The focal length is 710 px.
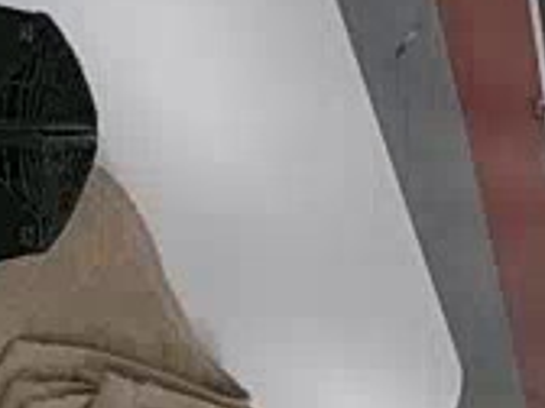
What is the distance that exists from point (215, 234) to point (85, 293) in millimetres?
120

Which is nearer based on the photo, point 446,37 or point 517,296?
point 446,37

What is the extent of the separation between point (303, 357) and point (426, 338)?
0.22 m

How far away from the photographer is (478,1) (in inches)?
105.91

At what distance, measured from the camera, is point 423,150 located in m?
2.51

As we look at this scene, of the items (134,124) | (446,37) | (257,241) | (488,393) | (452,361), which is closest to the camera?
(134,124)

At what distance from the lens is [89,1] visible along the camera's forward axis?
0.33 metres

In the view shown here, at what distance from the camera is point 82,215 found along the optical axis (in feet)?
1.00

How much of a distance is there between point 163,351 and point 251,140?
14.0 centimetres

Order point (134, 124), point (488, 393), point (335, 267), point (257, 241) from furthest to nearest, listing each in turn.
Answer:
1. point (488, 393)
2. point (335, 267)
3. point (257, 241)
4. point (134, 124)

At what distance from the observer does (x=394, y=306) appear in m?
0.64

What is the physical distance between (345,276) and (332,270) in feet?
0.07

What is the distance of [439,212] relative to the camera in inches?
105.60

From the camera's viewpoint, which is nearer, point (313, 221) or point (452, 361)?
point (313, 221)

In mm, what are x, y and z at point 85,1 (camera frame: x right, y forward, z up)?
(-88, 332, 96)

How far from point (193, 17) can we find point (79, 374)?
19.2cm

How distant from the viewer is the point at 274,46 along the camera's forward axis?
446 millimetres

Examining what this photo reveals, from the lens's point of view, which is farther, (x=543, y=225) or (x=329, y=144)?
(x=543, y=225)

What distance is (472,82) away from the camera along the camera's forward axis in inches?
108.31

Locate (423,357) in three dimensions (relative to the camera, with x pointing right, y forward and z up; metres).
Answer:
(0.152, 0.710, -0.153)

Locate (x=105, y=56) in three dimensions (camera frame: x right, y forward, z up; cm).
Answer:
(-8.1, 34.7, 7.3)

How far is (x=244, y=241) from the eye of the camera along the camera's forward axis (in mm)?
458

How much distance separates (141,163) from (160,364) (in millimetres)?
104
